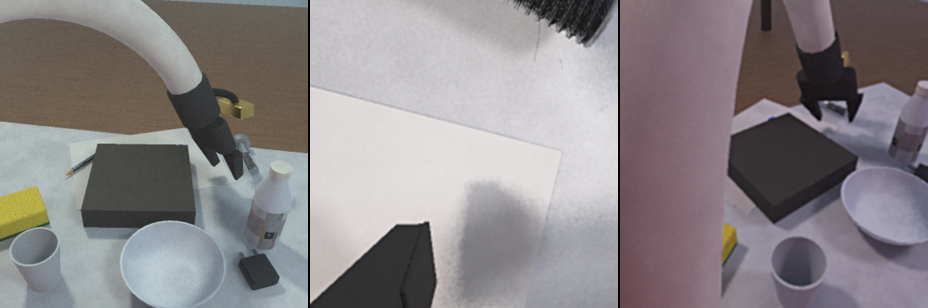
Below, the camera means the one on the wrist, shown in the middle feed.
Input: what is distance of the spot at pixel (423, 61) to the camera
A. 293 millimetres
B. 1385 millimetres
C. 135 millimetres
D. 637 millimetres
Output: C
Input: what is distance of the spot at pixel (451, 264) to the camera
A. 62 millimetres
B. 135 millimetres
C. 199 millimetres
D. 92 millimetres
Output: B
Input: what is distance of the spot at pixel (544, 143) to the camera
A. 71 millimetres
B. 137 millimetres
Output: B
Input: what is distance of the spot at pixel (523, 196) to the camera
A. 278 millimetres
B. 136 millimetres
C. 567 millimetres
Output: B
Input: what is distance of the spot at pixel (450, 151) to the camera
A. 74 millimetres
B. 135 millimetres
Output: B
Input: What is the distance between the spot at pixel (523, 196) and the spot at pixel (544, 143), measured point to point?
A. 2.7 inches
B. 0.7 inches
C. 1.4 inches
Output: B
